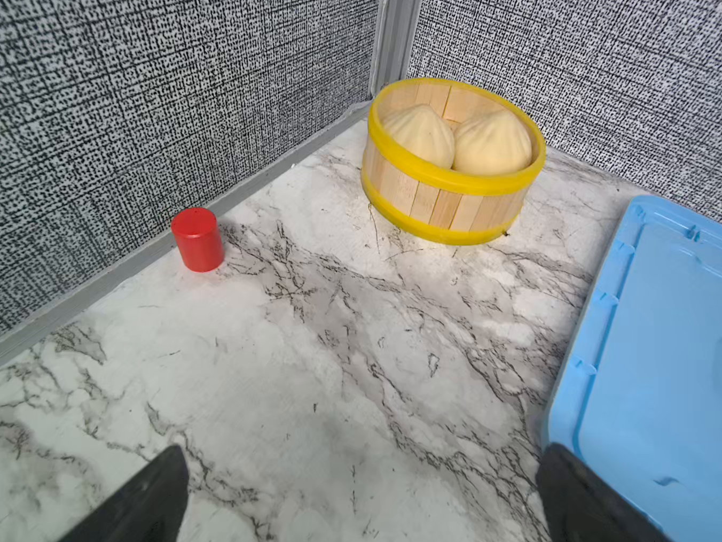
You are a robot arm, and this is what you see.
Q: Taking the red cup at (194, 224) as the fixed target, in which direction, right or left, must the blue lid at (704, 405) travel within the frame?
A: Left
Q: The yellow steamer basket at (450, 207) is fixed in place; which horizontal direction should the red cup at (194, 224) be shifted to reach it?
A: Right
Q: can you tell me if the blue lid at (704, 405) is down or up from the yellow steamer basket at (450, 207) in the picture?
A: Down
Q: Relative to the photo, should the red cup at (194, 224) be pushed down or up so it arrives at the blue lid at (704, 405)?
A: Down
